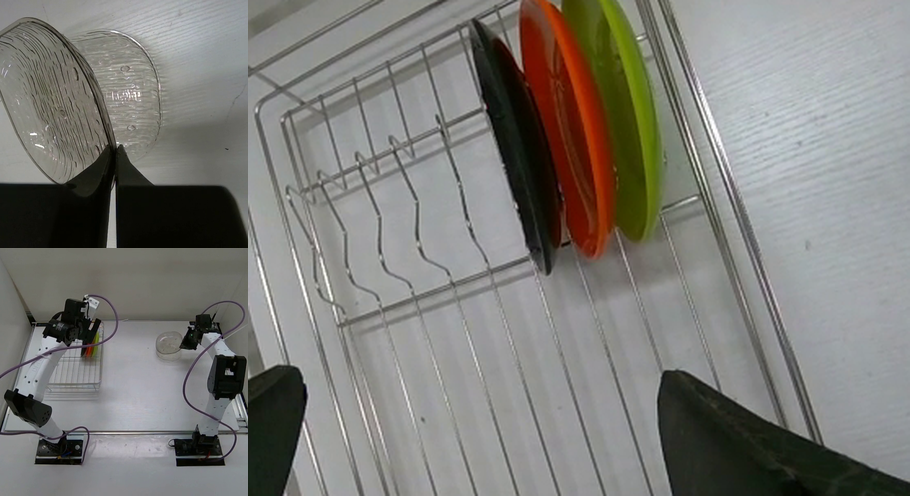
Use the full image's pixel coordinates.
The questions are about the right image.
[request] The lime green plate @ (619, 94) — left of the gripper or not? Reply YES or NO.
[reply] NO
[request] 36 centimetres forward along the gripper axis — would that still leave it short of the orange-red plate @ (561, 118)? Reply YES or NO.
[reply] NO
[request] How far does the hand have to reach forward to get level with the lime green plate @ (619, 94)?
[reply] approximately 18.7 centimetres
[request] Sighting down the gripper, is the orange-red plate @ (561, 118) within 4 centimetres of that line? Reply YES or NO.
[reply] NO
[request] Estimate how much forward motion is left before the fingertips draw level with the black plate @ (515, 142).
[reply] approximately 17.5 centimetres
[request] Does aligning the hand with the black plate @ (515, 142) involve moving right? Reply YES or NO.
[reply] YES
